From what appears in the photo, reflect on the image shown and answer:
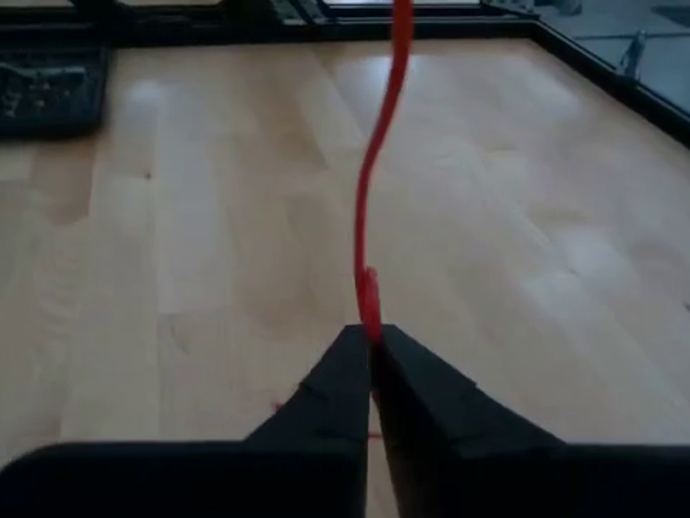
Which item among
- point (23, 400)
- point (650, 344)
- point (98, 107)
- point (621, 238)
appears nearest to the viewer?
point (23, 400)

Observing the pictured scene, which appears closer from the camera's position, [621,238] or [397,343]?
[397,343]

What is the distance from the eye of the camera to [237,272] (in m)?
0.28

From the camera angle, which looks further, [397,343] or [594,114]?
[594,114]

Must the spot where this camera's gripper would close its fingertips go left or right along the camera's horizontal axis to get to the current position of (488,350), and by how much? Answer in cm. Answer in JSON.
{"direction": "right", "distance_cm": 7.1}

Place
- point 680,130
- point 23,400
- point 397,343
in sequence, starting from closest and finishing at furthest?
point 397,343
point 23,400
point 680,130

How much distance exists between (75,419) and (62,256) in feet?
0.36

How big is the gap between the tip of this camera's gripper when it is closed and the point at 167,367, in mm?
156

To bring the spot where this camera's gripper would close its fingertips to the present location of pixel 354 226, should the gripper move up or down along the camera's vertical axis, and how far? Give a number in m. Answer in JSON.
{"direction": "up", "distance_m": 0.041}

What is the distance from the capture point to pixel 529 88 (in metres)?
0.51

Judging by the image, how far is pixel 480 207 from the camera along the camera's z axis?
0.35m

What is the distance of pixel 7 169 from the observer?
12.84 inches

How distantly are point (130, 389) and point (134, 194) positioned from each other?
0.505 feet

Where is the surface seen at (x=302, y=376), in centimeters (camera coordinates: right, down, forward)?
(-2.1, 5.9, 23.3)

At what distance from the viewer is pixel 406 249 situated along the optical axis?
30.8cm

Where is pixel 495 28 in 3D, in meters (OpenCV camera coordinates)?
(0.194, -0.299, 0.612)

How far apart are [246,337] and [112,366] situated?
6.7cm

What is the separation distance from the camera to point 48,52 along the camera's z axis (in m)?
0.43

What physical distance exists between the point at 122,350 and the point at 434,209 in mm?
224

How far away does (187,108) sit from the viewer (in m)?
0.41

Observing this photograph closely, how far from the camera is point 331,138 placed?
15.59 inches

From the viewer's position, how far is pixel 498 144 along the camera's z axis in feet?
1.37

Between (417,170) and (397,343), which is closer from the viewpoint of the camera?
(397,343)

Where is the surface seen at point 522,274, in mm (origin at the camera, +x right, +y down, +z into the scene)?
(113, 10, 302)

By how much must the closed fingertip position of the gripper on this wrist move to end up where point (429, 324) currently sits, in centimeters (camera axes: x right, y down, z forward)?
(4.1, 1.8, 15.6)

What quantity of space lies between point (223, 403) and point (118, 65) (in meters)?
0.39

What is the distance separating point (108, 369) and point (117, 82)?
32.0cm
